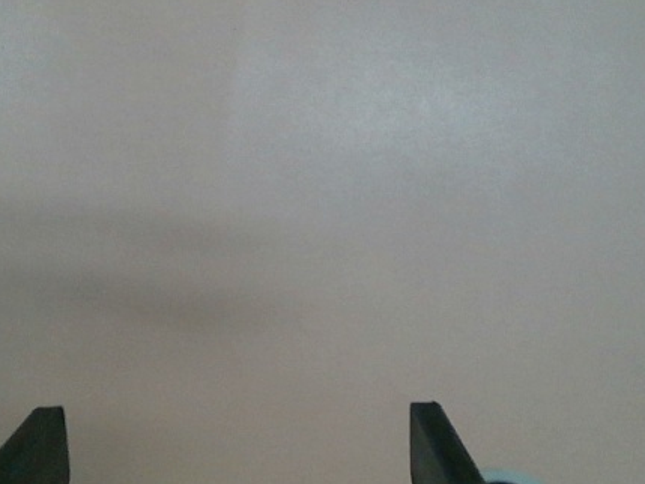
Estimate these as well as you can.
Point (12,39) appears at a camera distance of 22.8 inches.
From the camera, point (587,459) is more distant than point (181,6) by 3.6 inches.
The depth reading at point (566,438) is 26.2 inches.
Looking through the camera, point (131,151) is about 23.7 inches away.
